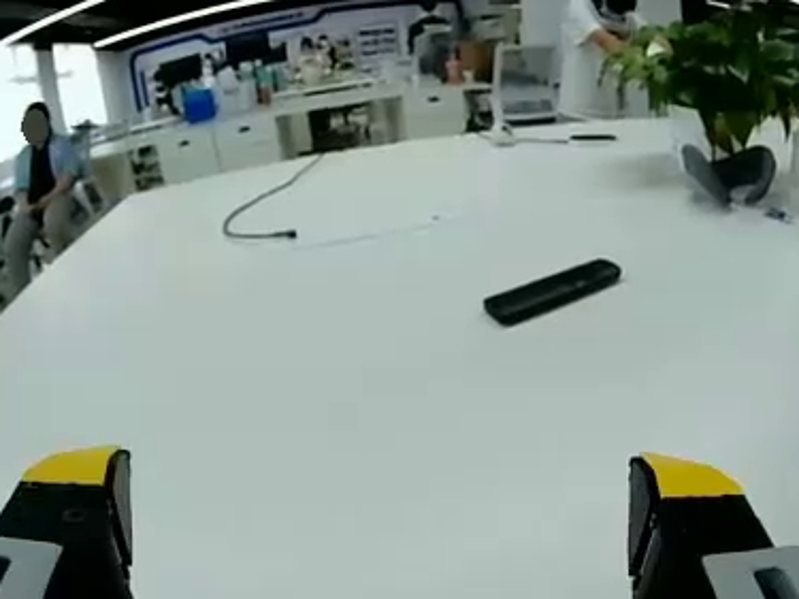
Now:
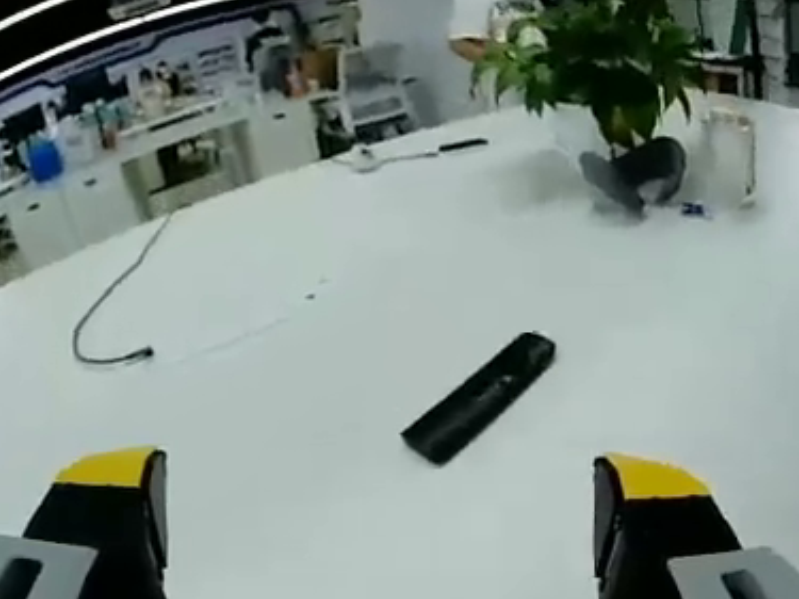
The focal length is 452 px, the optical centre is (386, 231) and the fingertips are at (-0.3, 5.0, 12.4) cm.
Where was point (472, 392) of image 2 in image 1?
[547, 285]
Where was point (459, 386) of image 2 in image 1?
[537, 280]
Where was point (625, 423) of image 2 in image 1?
[669, 355]
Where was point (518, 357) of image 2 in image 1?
[589, 272]
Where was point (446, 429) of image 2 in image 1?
[520, 306]
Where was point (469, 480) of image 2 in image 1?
[529, 343]
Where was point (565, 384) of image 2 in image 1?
[626, 303]
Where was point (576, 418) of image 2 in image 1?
[629, 332]
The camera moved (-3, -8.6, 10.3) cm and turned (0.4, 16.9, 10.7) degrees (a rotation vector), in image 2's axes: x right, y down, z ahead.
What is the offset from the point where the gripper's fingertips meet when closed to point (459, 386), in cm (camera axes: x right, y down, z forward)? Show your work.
Match in image 1: (537, 280)
Lens distortion: small
Without the rotation = (537, 280) rotated by (-0.4, -16.9, -10.7) degrees = (405, 265)
Shift in y = 265 − 386 = -121 px
Pixels from centre = 265 − 231 = 34 px
Depth = (focal length × move down − pixels from centre × move ahead) ÷ shift = (452 × (-8.6) − 34 × 10.3) ÷ (-121) = (-3887.2 − 350.2) ÷ (-121) = -4237.4 ÷ (-121) = 35.0 cm
Right of the camera ≈ 6.0 cm
Down from the camera ≈ 12.6 cm
From the fingertips = (right, down, depth) − fingertips = (6.0, 12.6, 35.0) − (-0.3, 5.0, 12.4) = (6.3, 7.6, 22.6) cm
Would the fingertips close on that exact spot? no
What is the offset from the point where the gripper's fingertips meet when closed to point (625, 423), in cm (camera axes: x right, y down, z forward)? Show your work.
Match in image 1: (669, 355)
Lens distortion: too large to triangulate
Estimated depth ≈ 27.8 cm
Right of the camera ≈ 17.6 cm
Down from the camera ≈ 14.1 cm
From the fingertips = (right, down, depth) − fingertips = (17.6, 14.1, 27.8) − (-0.3, 5.0, 12.4) = (17.9, 9.1, 15.4) cm
Would the fingertips close on that exact spot? no
